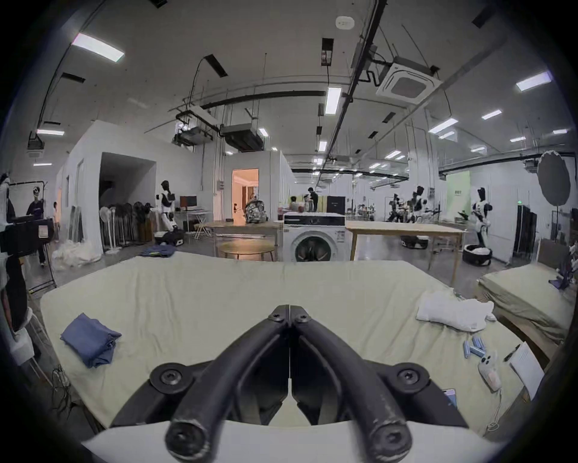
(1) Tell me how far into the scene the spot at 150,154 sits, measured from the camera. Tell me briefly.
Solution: Close to 3.62 m.
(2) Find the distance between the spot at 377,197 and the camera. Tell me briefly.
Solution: Roughly 7.11 m from the viewpoint.
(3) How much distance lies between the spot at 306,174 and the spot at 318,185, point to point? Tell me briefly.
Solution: Estimated: 0.83 m.
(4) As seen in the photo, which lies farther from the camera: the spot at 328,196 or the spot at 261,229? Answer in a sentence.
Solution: I think the spot at 328,196.
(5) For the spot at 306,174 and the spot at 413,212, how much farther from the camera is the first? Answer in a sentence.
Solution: The spot at 306,174 is farther by 4.55 m.
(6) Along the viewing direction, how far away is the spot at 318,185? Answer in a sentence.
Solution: It's roughly 8.06 m from the lens.
